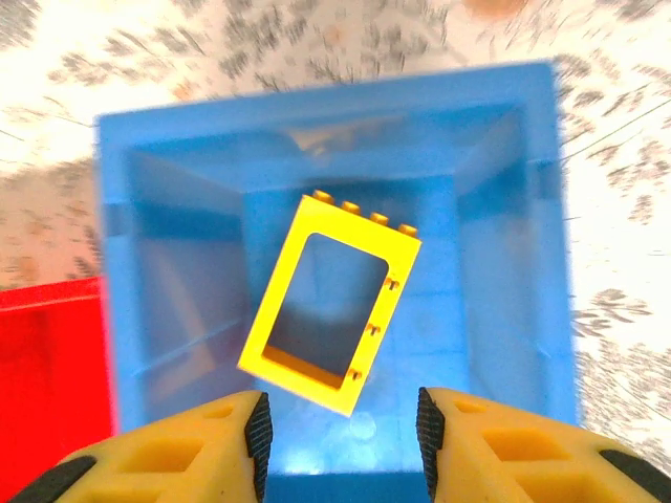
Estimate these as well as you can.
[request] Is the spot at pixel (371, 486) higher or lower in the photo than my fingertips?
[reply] lower
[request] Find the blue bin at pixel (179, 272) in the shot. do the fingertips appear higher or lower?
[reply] lower
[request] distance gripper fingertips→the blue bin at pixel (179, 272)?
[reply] 4.1 inches
